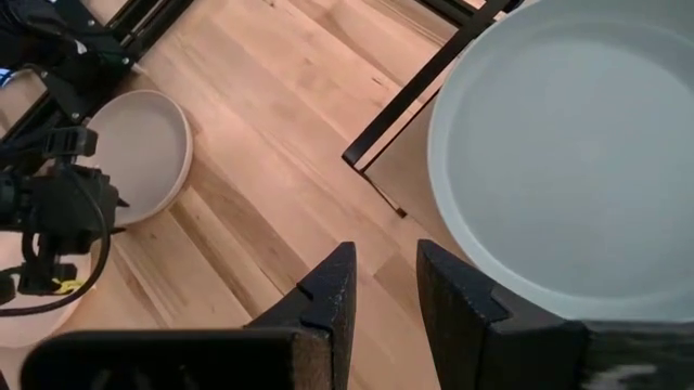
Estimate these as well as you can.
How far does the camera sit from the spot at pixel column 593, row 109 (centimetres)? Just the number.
20.9
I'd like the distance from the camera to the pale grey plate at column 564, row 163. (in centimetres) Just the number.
21.5
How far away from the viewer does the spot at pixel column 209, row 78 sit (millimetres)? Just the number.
483
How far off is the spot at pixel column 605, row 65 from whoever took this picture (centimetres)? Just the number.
20.3
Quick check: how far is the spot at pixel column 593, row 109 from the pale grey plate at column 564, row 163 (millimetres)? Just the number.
35
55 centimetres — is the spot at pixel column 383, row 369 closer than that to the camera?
Yes.
